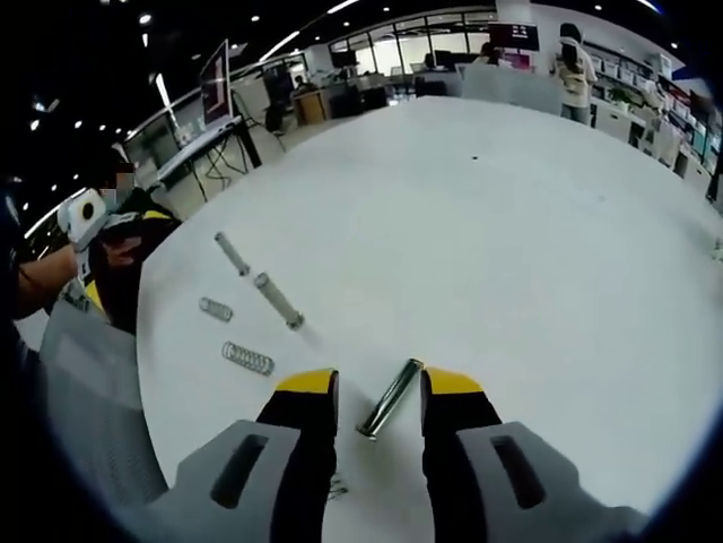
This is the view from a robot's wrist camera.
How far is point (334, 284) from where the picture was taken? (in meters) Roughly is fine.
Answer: 0.21m
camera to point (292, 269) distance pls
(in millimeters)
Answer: 240mm
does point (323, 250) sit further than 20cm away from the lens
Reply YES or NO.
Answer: YES
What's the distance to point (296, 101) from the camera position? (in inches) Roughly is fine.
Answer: 156in
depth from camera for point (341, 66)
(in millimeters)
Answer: 3582mm
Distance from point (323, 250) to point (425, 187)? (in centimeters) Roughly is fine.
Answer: 16cm
